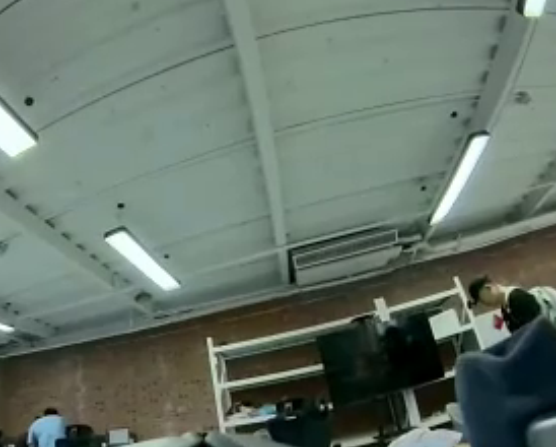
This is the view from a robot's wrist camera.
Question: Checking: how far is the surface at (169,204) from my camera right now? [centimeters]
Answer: 260.6 cm.

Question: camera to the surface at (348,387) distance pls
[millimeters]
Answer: 2780 mm.

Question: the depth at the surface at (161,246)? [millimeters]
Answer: 3097 mm.

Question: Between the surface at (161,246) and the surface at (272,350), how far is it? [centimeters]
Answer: 199.7 cm.

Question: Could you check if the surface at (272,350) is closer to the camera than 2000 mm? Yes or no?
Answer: No.

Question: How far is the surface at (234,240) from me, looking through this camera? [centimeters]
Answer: 339.9 cm.

